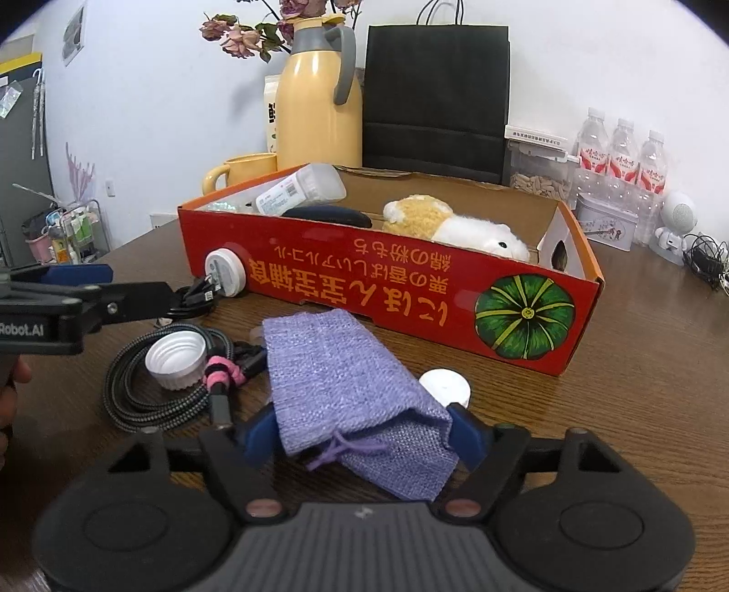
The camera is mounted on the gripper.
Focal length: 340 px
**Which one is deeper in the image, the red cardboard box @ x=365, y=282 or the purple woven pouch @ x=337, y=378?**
I think the red cardboard box.

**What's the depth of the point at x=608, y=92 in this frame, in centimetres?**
Approximately 37.8 cm.

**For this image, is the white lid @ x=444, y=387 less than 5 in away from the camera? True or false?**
false

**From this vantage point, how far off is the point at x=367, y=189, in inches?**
Estimated at 16.1 in.

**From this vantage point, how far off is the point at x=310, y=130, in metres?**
It's about 0.429 m away.

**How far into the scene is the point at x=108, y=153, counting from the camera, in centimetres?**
Approximately 103.4 cm.

